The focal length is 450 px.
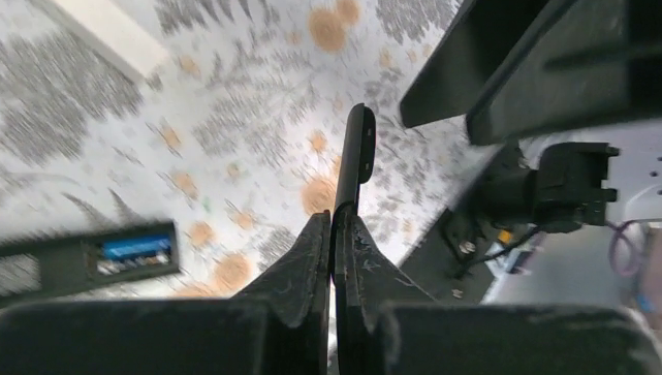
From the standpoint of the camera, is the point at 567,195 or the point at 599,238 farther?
the point at 599,238

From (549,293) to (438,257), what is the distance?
0.229m

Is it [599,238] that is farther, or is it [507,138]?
[599,238]

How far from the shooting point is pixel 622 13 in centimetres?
13.9

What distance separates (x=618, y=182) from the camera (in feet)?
1.396

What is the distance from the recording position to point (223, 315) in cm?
3.4

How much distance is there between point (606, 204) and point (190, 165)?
386 mm

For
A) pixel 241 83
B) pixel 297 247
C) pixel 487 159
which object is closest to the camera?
pixel 297 247

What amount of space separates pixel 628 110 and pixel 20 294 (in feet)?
1.060

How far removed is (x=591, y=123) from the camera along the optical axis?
0.496 ft

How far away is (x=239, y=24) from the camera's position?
389mm

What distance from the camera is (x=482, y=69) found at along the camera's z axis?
8.53 inches

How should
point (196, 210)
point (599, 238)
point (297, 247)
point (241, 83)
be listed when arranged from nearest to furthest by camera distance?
point (297, 247) → point (196, 210) → point (241, 83) → point (599, 238)

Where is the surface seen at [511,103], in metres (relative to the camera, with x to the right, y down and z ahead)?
(0.061, -0.028, 0.146)

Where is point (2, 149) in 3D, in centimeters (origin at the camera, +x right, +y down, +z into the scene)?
(-20.7, -2.4, 28.3)

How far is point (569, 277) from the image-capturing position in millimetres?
641

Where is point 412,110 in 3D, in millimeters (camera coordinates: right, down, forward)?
(41, -39, 218)

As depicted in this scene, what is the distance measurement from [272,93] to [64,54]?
6.33 inches

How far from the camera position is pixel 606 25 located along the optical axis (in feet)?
0.459

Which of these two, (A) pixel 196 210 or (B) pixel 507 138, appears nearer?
(B) pixel 507 138

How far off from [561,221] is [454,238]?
0.113m

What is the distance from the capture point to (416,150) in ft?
1.632

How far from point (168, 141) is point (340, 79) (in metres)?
0.185
